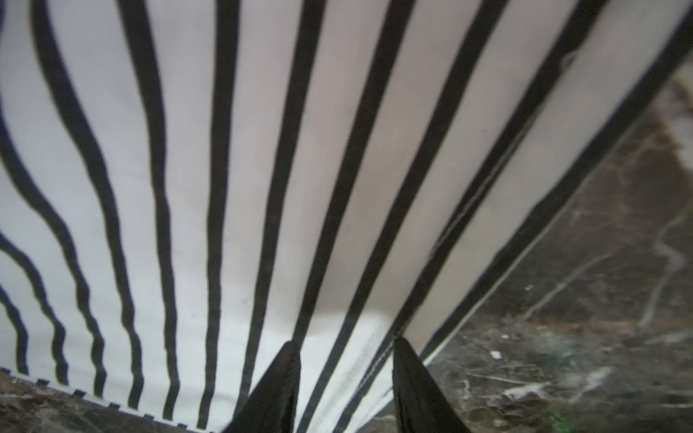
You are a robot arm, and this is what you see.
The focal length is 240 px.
Does reaching the striped cloth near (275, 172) mean moving the hand left or right? left
In the image, to point at the striped cloth, up or down for the end effector? up
How far away from the viewer does the striped cloth sit? about 74mm
